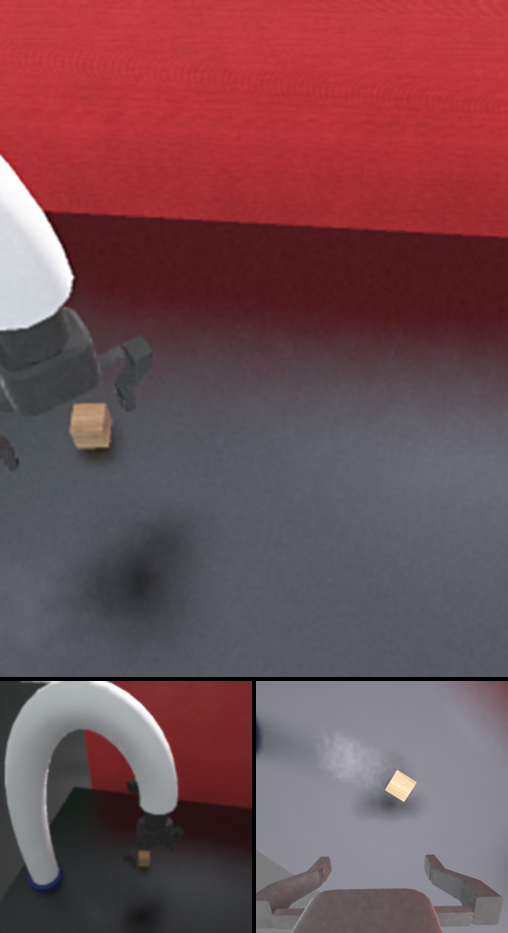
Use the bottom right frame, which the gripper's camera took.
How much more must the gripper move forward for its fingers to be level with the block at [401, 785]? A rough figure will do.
Roughly 8 cm.
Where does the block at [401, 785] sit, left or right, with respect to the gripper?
Right!
